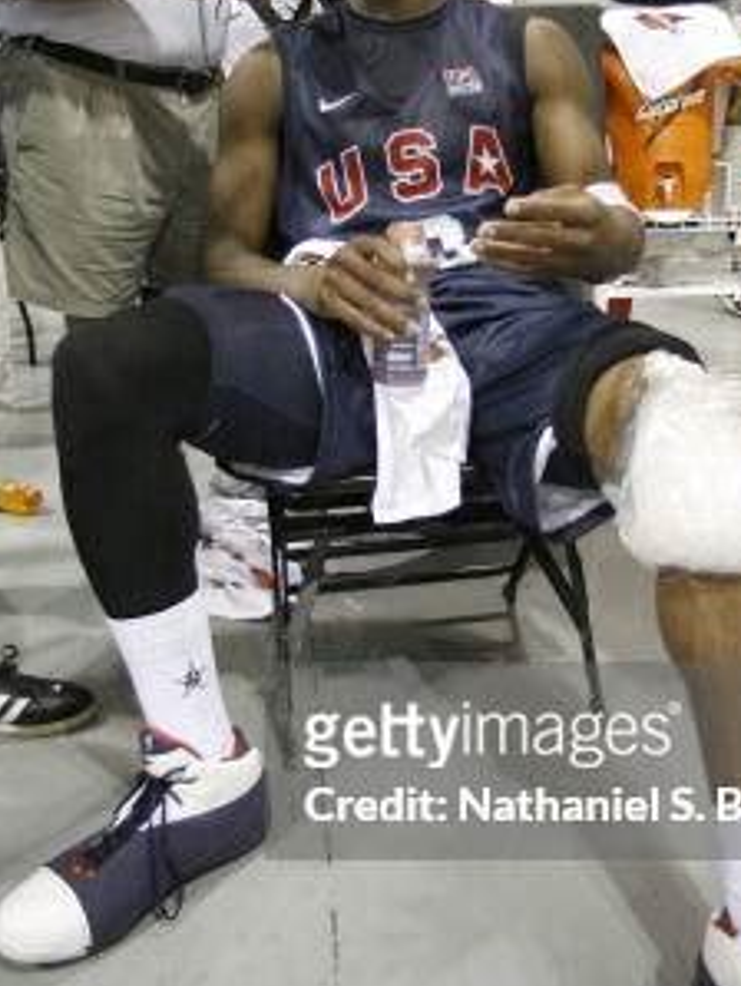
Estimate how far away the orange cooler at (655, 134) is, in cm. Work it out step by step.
Endpoints: (606, 47), (700, 210)
True span ≈ 40.1 cm
Span in the image = √((700 − 606)² + (210 − 47)²) = 188 px
Focal length ≈ 1080 px
Depth = focal length × true span / span in the image = 1080 × 40.1 / 188 = 230.4 cm
